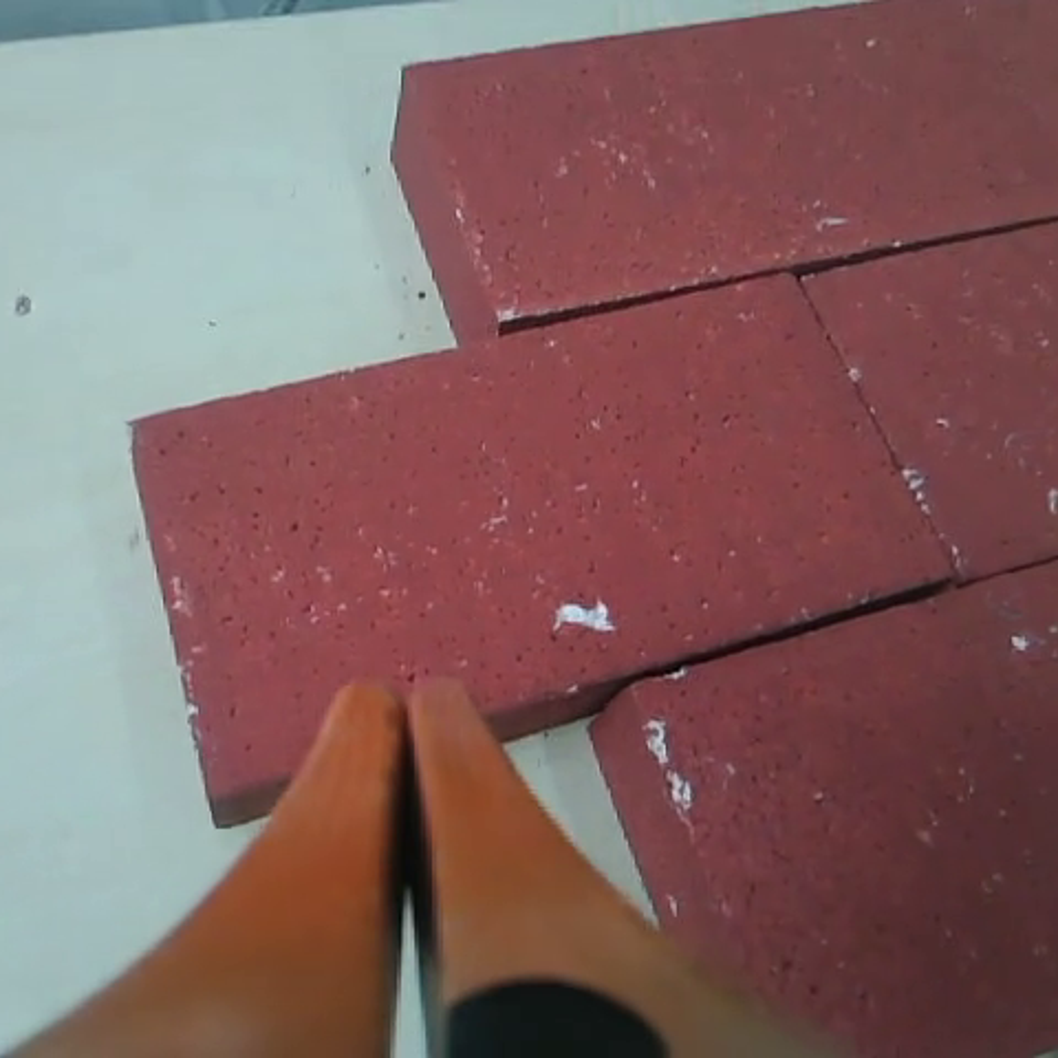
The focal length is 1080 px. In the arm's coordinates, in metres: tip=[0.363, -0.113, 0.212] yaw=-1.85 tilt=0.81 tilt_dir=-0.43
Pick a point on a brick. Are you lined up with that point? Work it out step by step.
Brick: at (585, 175)
Going straight down, the gripper lands at: (291, 895)
Offset right in the picture: about 0.096 m
Offset up in the picture: about 0.247 m
Picture right, in the arm's axes = (cos(yaw), sin(yaw)) = (cos(-1.85), sin(-1.85)) = (-0.276, -0.961)
Picture up, in the arm's axes = (-sin(yaw), cos(yaw)) = (0.961, -0.276)
Move = offset right * picture right + offset up * picture up = 0.096 * (-0.276, -0.961) + 0.247 * (0.961, -0.276) = (0.211, -0.160) m
Goal = tip + move = (0.363, -0.113) + (0.211, -0.160) = (0.574, -0.273) m
Length of the move = sqrt(0.211^2 + (-0.160)^2) = 0.265 m
Lined up (within 0.02 m)? 0.265 >= 0.02, so no
